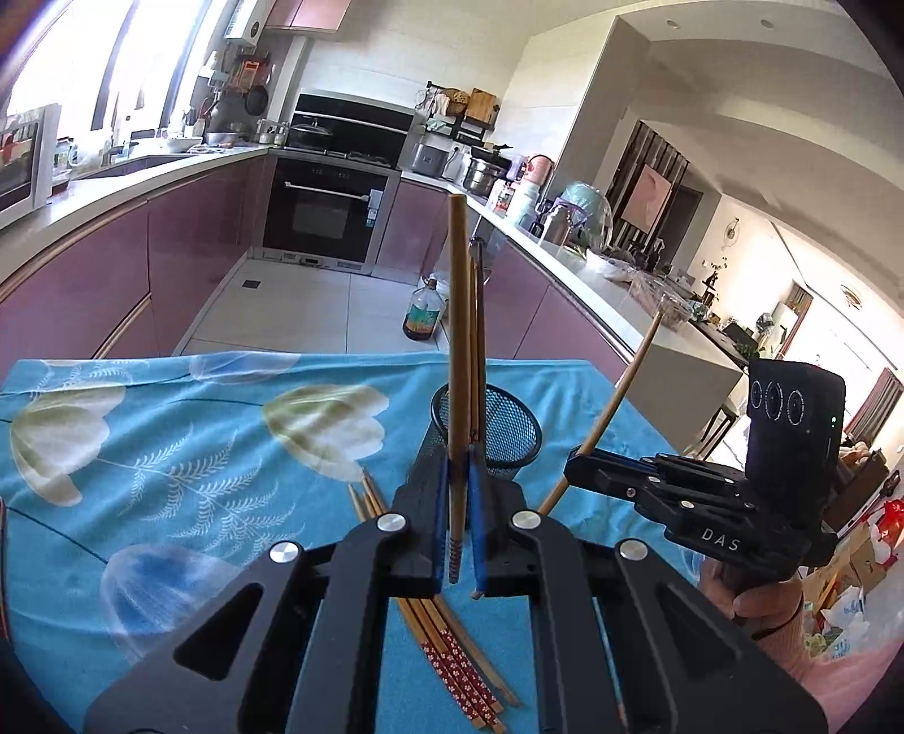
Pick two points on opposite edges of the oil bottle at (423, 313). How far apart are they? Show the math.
Physical span ~ 34.9 cm
Endpoints: (415, 340), (435, 279)
Apparent span = sqrt((435 - 415)**2 + (340 - 279)**2) = 64 px
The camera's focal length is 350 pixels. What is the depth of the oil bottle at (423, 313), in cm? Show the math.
Depth = focal length * physical span / apparent span = 350 * 34.9 / 64 = 190.9 cm
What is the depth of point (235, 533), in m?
0.194
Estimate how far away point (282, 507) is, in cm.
23.1
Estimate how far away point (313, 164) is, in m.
1.793
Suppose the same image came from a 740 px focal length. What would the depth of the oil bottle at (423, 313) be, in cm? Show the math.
Depth = focal length * physical span / apparent span = 740 * 34.9 / 64 = 403.5 cm
